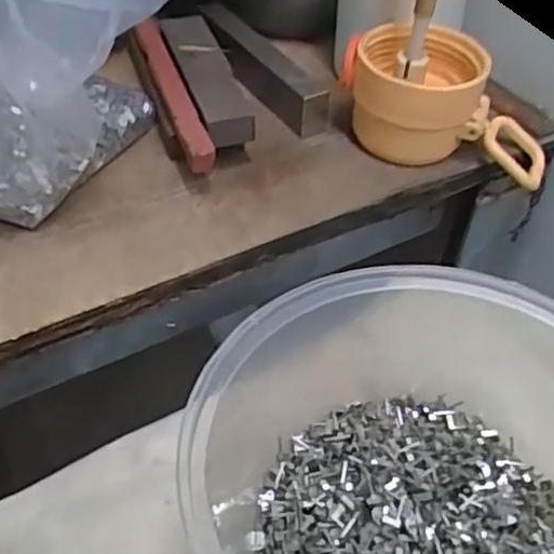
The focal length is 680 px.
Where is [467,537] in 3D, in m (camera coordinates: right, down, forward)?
(0.060, 0.082, 0.216)

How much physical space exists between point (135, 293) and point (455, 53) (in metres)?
0.199

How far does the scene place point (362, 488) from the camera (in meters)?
0.225

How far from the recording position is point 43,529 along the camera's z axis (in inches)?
9.54

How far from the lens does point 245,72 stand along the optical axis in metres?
0.375

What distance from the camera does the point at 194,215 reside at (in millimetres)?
321

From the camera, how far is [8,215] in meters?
0.301

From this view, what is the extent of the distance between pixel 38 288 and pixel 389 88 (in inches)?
7.00

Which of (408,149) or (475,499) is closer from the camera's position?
(475,499)

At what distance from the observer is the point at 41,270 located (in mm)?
292

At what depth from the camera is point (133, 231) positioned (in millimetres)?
309

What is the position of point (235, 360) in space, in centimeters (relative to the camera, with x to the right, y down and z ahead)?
(-1.3, 2.5, 20.8)

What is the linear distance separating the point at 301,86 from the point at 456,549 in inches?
8.99

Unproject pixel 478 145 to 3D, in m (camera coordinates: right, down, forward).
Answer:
(0.103, -0.067, 0.348)

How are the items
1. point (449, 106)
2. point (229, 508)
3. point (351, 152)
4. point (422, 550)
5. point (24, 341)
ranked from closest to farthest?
point (422, 550)
point (229, 508)
point (24, 341)
point (449, 106)
point (351, 152)

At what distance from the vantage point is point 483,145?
339 mm

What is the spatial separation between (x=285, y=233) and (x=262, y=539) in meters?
0.135

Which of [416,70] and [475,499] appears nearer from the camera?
[475,499]

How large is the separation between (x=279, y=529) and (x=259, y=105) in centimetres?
22.6

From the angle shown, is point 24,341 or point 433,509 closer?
point 433,509

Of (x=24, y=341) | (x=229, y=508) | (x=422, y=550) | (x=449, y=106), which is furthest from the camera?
(x=449, y=106)

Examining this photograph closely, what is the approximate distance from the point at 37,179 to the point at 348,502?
0.619 feet

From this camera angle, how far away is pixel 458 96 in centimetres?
31.6
